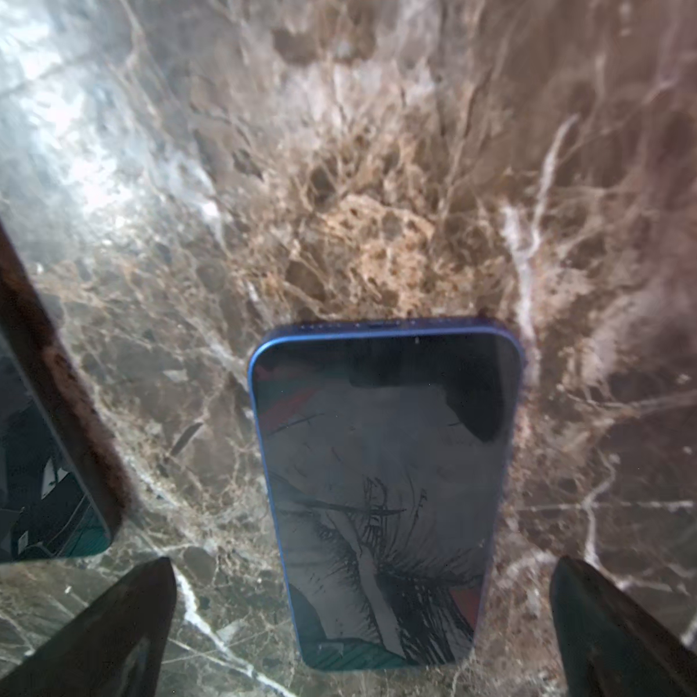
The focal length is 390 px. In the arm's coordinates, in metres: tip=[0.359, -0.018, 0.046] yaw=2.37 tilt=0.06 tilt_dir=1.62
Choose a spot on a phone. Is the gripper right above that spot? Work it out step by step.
Phone: at (383, 402)
Where the gripper would land: (355, 480)
Error right in the image ≈ 0.008 m
Error up in the image ≈ 0.027 m
Image right, in the arm's axes = (cos(yaw), sin(yaw)) = (cos(2.37), sin(2.37)) = (-0.717, 0.697)
Image up, in the arm's axes = (-sin(yaw), cos(yaw)) = (-0.697, -0.717)
Move = error right × image right + error up × image up = 0.008 × (-0.717, 0.697) + 0.027 × (-0.697, -0.717) = (-0.025, -0.014) m
Goal = tip + move = (0.359, -0.018) + (-0.025, -0.014) = (0.334, -0.032) m
Length of the move = √((-0.025)² + (-0.014)²) = 0.029 m
Lined up (within 0.02 m)? 0.029 ≥ 0.02, so no
